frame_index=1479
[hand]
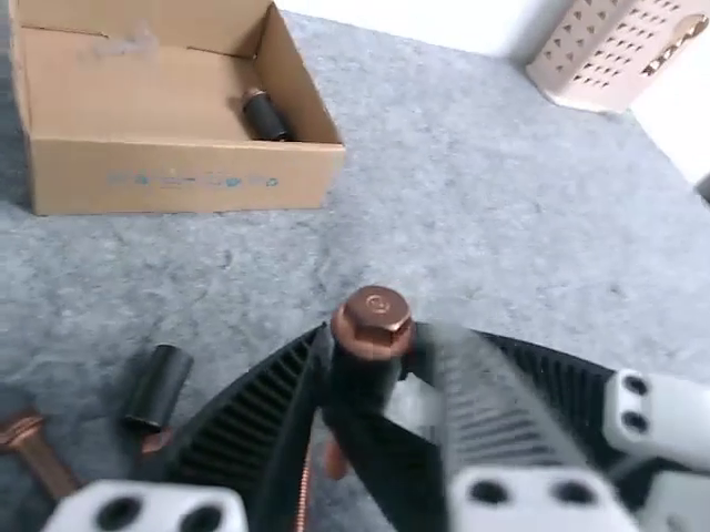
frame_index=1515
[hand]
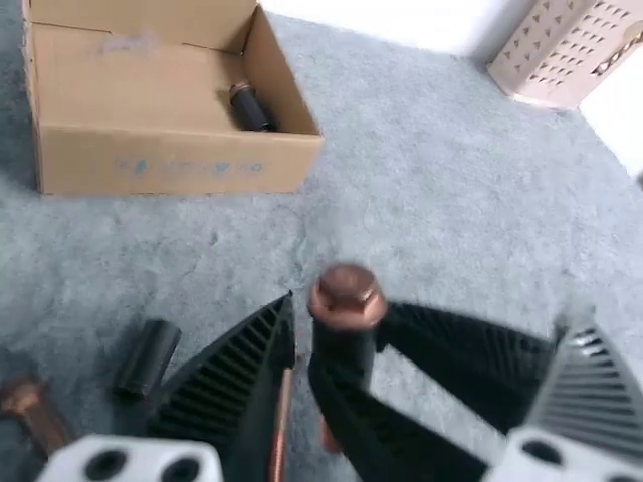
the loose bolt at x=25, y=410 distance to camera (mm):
174
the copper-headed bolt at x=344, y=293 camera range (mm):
109
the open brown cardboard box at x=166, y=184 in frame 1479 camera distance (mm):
247
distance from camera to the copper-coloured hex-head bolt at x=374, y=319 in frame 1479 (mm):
111
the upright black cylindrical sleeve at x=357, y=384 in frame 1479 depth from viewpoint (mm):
116
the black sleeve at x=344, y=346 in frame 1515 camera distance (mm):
112
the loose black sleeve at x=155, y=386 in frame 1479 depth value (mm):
201
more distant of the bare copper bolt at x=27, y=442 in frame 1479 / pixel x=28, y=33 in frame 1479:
pixel x=28, y=33 in frame 1479
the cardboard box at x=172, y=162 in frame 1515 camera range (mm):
245
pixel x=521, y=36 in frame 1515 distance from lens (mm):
558
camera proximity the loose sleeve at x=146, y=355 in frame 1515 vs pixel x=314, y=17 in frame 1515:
loose sleeve at x=146, y=355 in frame 1515
